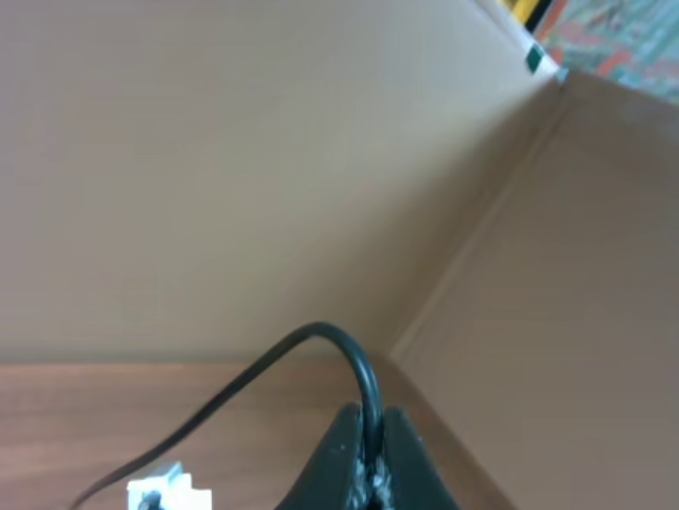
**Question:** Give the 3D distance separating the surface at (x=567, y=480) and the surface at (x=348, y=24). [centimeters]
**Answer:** Estimated: 86.5 centimeters.

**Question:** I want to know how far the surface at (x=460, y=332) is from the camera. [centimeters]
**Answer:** The surface at (x=460, y=332) sits about 108.4 centimeters away.

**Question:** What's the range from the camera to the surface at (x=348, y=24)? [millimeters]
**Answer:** Estimated at 676 millimeters.

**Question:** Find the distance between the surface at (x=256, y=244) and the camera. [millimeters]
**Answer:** I'd estimate 809 millimeters.

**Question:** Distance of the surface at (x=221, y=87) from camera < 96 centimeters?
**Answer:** yep

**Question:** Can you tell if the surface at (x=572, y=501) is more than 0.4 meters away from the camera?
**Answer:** yep

